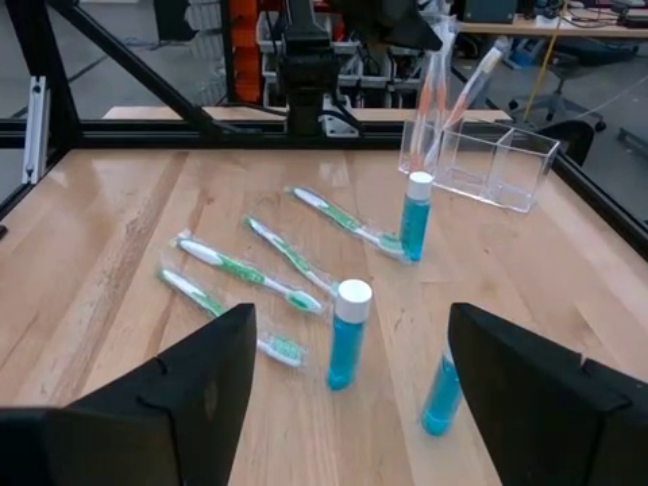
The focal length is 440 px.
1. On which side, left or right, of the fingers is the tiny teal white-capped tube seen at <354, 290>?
right
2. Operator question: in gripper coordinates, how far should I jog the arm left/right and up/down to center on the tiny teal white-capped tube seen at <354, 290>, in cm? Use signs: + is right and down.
[1.8, 7.3]
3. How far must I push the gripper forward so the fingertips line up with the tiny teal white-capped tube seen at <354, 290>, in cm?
16.1
